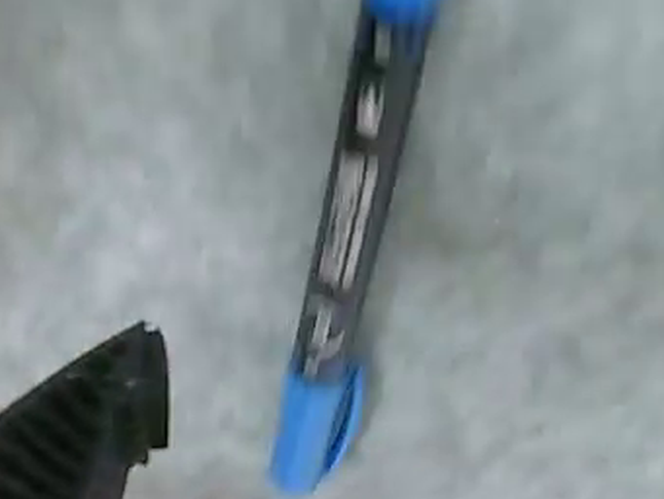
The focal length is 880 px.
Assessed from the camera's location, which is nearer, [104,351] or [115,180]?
[104,351]

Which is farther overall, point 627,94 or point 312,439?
point 312,439

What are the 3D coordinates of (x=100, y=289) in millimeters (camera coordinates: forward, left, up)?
(168, 45, -8)

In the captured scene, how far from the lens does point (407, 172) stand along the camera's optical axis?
0.464ft

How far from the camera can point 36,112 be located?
0.141 metres

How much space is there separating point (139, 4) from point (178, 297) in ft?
0.198

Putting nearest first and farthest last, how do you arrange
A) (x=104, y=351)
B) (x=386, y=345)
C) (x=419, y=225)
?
(x=104, y=351) → (x=419, y=225) → (x=386, y=345)

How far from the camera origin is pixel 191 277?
0.163m

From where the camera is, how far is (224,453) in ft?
0.650

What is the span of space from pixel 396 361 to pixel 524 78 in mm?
64

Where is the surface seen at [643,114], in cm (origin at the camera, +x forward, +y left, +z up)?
(13.0, -4.3, 1.9)

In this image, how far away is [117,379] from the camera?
0.380ft

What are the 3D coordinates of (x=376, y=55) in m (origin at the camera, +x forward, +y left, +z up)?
(0.122, -0.006, 0.027)

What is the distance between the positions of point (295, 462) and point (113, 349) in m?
0.072

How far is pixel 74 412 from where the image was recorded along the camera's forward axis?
10.9 centimetres

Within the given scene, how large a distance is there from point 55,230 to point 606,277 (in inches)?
3.78

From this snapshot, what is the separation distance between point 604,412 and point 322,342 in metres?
0.056

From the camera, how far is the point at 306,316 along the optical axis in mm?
159

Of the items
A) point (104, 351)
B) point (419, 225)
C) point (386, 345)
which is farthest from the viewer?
point (386, 345)

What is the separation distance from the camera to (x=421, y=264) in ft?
0.505

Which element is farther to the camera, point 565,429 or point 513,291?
point 565,429

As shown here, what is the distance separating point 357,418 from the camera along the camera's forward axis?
181 millimetres
